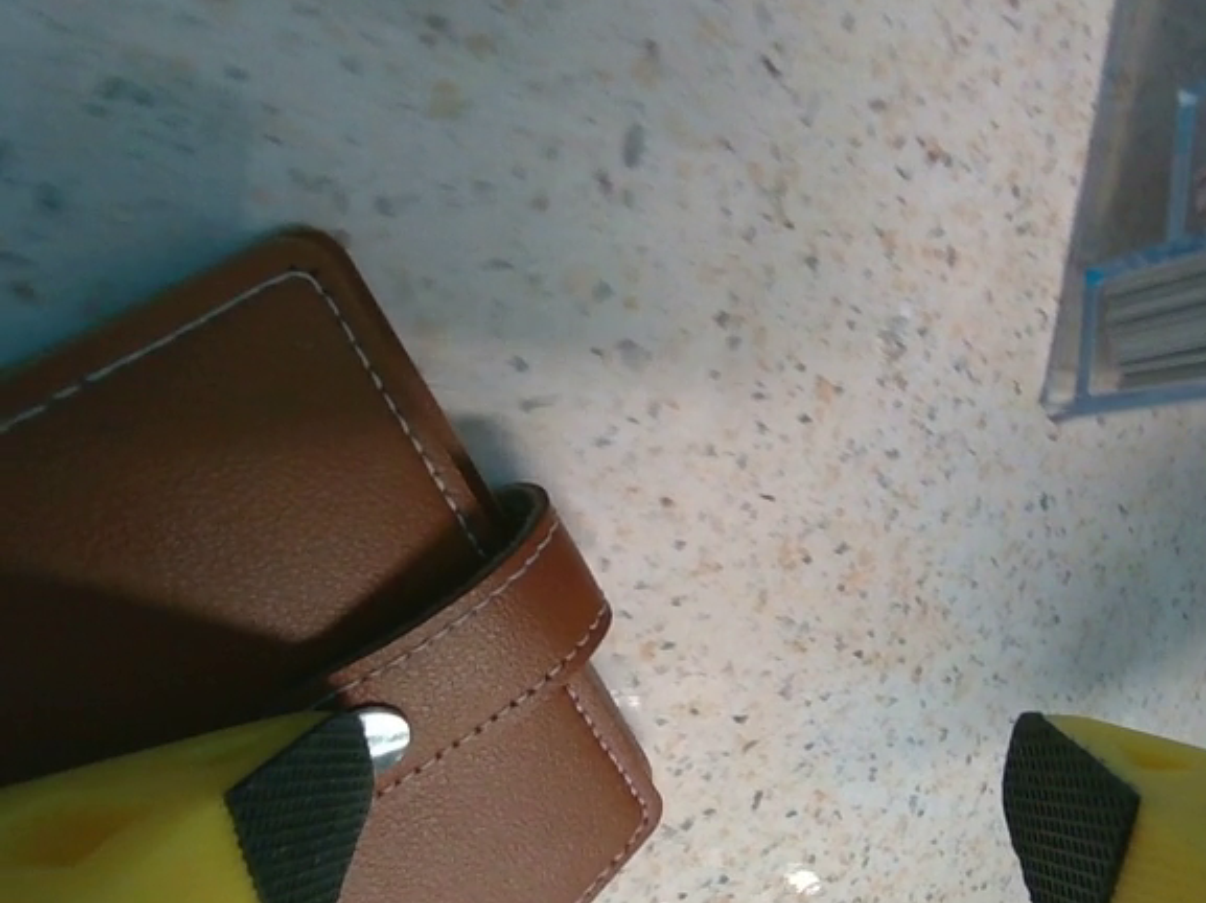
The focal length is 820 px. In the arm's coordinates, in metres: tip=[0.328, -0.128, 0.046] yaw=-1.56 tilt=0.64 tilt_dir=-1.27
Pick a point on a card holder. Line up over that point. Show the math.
Card holder: at (230, 498)
Where the gripper would land: (590, 670)
Offset right in the image ≈ -0.038 m
Offset up in the image ≈ 0.030 m
Image right, in the arm's axes = (cos(yaw), sin(yaw)) = (cos(-1.56), sin(-1.56)) = (0.011, -1.000)
Image up, in the arm's axes = (-sin(yaw), cos(yaw)) = (1.000, 0.011)
Move = offset right × image right + offset up × image up = -0.038 × (0.011, -1.000) + 0.030 × (1.000, 0.011) = (0.030, 0.038) m
New position = tip + move = (0.328, -0.128) + (0.030, 0.038) = (0.358, -0.090) m
Distance to move = √(0.030² + 0.038²) = 0.048 m
Lined up before the move (within 0.02 m)? 0.048 ≥ 0.02, so no
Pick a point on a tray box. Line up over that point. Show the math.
Tray box: at (1092, 268)
Where the gripper would land: (590, 670)
Offset right in the image ≈ 0.132 m
Offset up in the image ≈ 0.046 m
Image right, in the arm's axes = (cos(yaw), sin(yaw)) = (cos(-1.56), sin(-1.56)) = (0.011, -1.000)
Image up, in the arm's axes = (-sin(yaw), cos(yaw)) = (1.000, 0.011)
Move = offset right × image right + offset up × image up = 0.132 × (0.011, -1.000) + 0.046 × (1.000, 0.011) = (0.047, -0.131) m
New position = tip + move = (0.328, -0.128) + (0.047, -0.131) = (0.375, -0.259) m
Distance to move = √(0.047² + (-0.131)²) = 0.139 m
Lined up before the move (within 0.02 m)? 0.139 ≥ 0.02, so no
